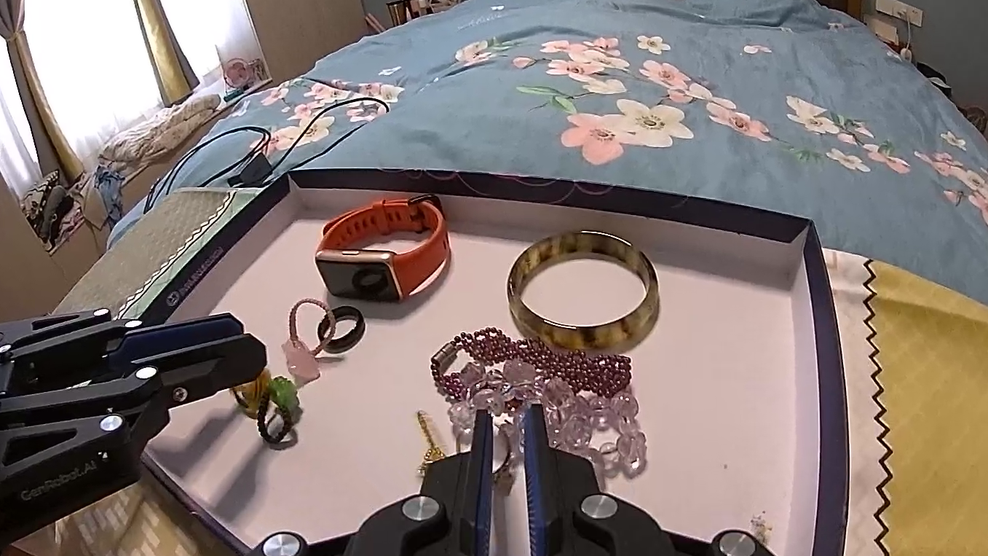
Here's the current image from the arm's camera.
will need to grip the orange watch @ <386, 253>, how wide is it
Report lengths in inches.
2.4
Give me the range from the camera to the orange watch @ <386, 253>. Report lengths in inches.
7.2
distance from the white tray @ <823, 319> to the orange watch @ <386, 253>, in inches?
6.8
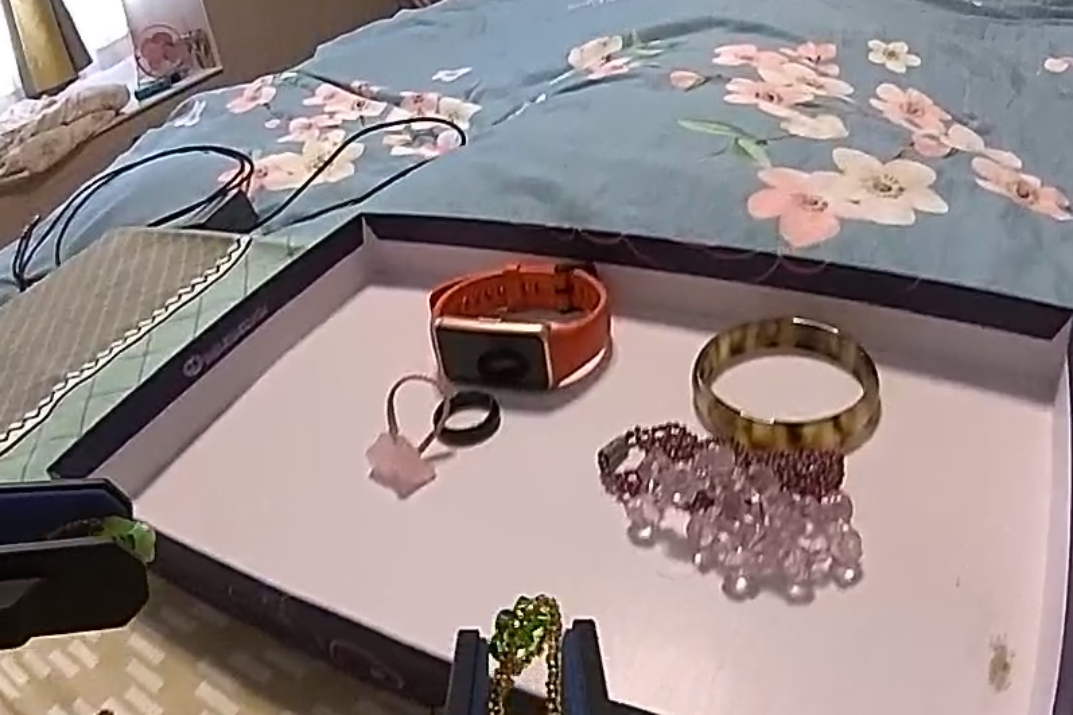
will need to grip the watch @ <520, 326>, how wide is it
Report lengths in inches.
2.4
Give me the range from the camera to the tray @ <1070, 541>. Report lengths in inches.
6.9
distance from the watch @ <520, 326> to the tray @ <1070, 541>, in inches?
7.1
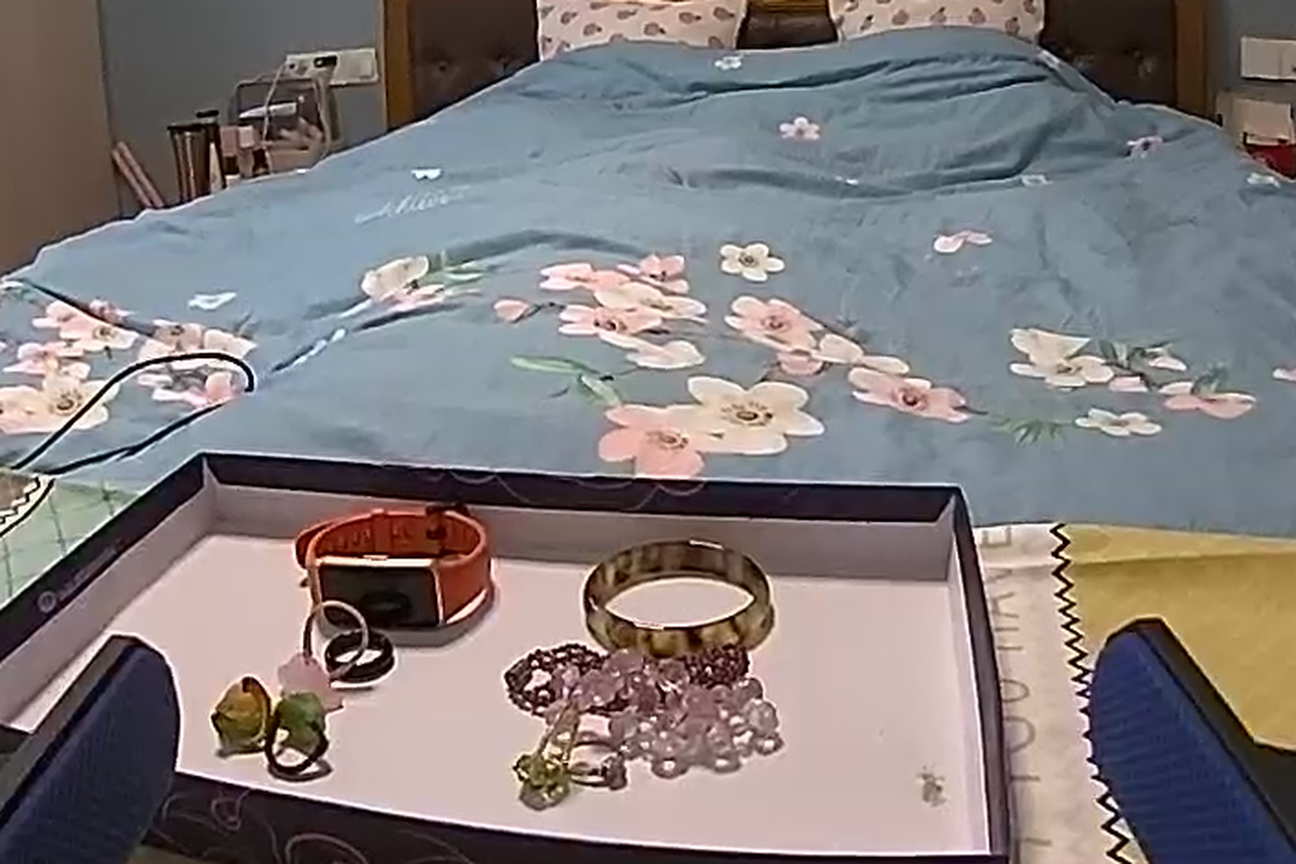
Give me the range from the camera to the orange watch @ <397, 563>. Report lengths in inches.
14.1
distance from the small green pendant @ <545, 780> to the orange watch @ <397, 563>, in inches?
3.9
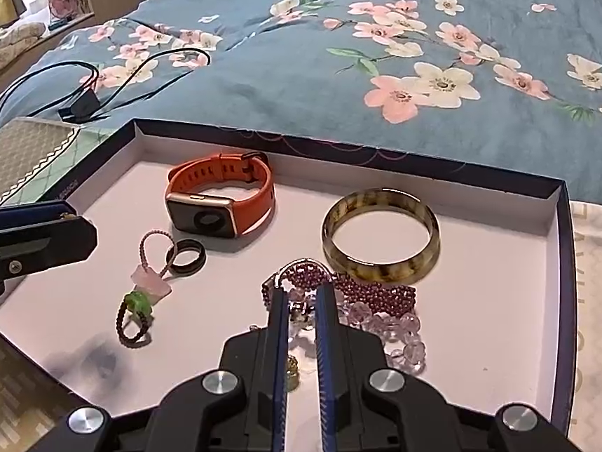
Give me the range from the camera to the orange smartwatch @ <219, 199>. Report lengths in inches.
9.0
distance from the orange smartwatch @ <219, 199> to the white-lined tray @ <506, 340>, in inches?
6.3
